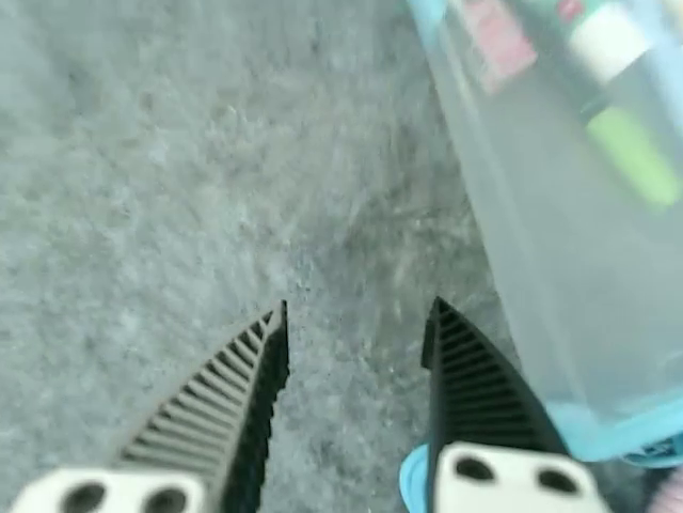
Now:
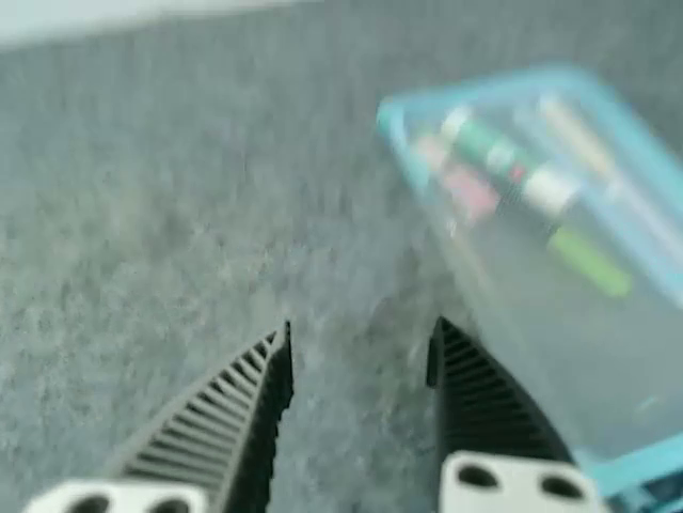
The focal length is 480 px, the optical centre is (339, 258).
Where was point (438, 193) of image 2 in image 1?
[451, 41]
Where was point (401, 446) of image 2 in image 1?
[380, 384]
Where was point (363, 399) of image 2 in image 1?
[338, 326]
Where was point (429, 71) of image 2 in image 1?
out of view
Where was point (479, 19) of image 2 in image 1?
out of view
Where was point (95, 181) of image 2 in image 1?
out of view
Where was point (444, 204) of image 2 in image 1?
[459, 59]
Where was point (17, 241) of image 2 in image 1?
out of view
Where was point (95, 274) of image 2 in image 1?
out of view
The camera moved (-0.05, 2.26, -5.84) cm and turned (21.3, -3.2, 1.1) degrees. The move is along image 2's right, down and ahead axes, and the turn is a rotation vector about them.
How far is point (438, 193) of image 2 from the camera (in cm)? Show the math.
Same point in image 1: (451, 41)
Lens distortion: small
Corrected for the turn = (451, 41) rotated by (-21.3, 3.2, -1.1) degrees = (466, 229)
Shift in y = 229 - 193 = 36 px
Pixels from centre = 229 - 258 = -29 px
Depth = (focal length * move down - pixels from centre * move ahead) / shift = (480 * 2.26 - (-29) * (-5.84)) / 36 = (1084.8 - 169.36) / 36 = 915.44 / 36 = 25.4 cm
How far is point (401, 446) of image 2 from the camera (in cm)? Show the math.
Same point in image 1: (380, 384)
Lens distortion: small
Corrected for the turn = (380, 384) rotated by (-21.3, 3.2, -1.1) degrees = (423, 607)
Shift in y = 607 - 446 = 161 px
Pixels from centre = 607 - 258 = 349 px
Depth = (focal length * move down - pixels from centre * move ahead) / shift = (480 * 2.26 - 349 * (-5.84)) / 161 = (1084.8 - (-2038.16)) / 161 = 3122.96 / 161 = 19.4 cm
